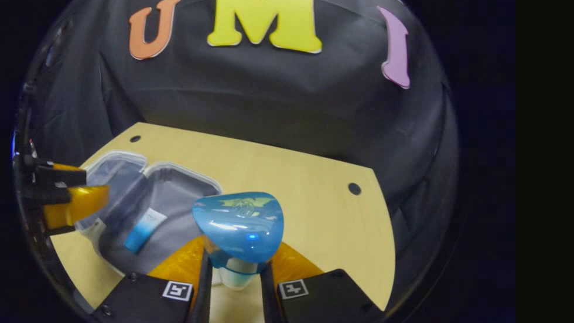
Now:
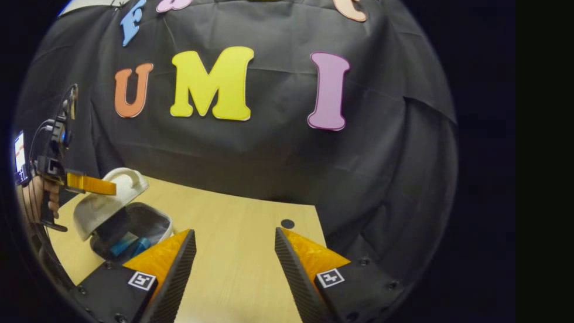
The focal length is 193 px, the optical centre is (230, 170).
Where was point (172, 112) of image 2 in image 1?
[210, 41]
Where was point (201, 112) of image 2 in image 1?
[254, 40]
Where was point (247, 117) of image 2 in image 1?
[317, 50]
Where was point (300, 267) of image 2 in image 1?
on the gripper
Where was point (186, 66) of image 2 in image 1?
out of view
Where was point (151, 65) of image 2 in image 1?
out of view
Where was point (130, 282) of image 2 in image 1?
on the gripper
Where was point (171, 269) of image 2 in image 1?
on the gripper
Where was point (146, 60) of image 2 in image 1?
out of view
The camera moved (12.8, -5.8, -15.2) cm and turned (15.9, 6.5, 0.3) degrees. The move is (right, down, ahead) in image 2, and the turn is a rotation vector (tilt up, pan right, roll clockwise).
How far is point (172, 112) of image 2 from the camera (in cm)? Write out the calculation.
Same point in image 1: (210, 41)
Lens distortion: too large to triangulate
Depth ≈ 78.3 cm
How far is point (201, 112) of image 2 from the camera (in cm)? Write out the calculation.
Same point in image 1: (254, 40)
Lens distortion: too large to triangulate
Depth ≈ 75.2 cm
